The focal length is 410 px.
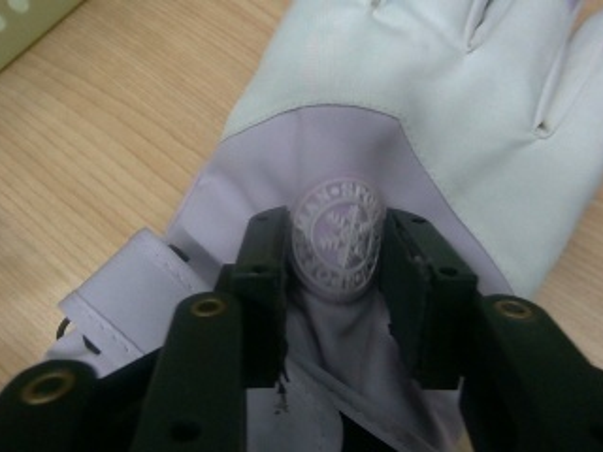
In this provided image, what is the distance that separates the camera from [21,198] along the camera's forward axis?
0.18 meters

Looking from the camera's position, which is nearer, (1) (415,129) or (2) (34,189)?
(1) (415,129)

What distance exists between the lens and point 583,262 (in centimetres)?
15.9

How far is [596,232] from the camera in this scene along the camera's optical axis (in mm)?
163

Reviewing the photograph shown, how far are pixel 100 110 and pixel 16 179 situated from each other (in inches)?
2.00

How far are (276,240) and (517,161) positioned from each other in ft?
0.19

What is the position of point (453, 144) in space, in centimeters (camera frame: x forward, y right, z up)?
(9.5, 3.5, 1.9)

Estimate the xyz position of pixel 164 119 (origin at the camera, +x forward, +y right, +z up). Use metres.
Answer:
(0.194, -0.065, 0.051)

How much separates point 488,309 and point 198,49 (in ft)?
0.64

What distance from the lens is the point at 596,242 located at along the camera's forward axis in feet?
0.53

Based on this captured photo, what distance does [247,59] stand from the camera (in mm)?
205

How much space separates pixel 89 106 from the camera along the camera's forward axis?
19.9 centimetres

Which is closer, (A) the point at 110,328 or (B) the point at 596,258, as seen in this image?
(A) the point at 110,328

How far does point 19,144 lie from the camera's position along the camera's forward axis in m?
0.19

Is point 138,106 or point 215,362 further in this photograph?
point 138,106

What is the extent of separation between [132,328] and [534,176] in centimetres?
9.2

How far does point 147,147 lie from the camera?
18.9 cm

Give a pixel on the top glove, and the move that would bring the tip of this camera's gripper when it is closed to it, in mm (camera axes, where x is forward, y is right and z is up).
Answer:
[424, 104], offset (-17, 22, 37)
